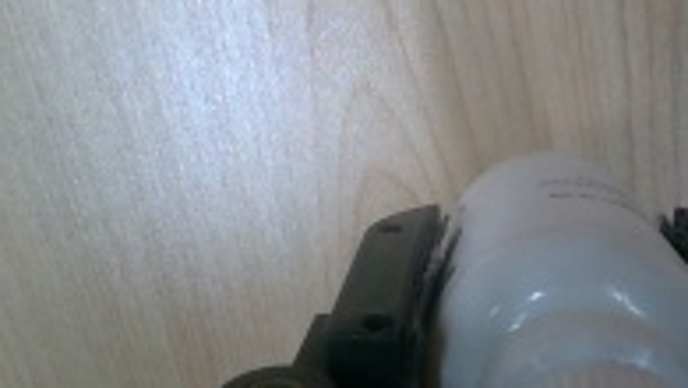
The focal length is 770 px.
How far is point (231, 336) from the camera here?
154 millimetres

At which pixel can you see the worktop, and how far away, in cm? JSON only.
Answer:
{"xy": [86, 82], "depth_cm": 14.3}

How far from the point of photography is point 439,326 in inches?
3.20

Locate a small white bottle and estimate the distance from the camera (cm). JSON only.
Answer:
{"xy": [580, 329], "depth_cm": 7.1}

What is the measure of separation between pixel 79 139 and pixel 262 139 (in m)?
0.032

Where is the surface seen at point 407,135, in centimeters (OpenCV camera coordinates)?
(1.2, -1.0, 13.7)

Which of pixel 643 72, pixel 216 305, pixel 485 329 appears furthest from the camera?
pixel 216 305

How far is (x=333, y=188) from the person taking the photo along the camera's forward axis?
142 mm

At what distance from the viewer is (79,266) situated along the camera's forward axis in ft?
0.502

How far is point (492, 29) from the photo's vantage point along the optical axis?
0.130 metres

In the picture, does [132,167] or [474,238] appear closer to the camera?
[474,238]

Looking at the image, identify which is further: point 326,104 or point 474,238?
point 326,104

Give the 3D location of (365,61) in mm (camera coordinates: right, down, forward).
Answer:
(4, -23, 135)

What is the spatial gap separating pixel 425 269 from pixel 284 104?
57mm

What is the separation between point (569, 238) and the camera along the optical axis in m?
0.078

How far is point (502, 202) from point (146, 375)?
0.313 ft

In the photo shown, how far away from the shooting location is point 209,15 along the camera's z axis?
0.136 meters

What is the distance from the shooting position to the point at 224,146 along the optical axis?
14.3 centimetres

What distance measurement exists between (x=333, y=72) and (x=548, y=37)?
3.7 cm
